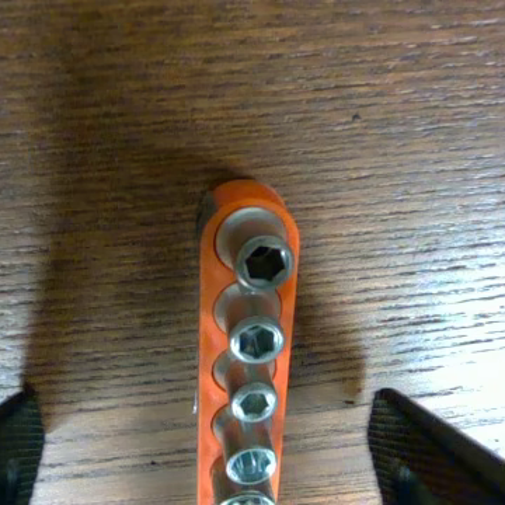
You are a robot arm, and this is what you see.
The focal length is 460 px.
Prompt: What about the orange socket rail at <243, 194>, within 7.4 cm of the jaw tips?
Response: Yes.

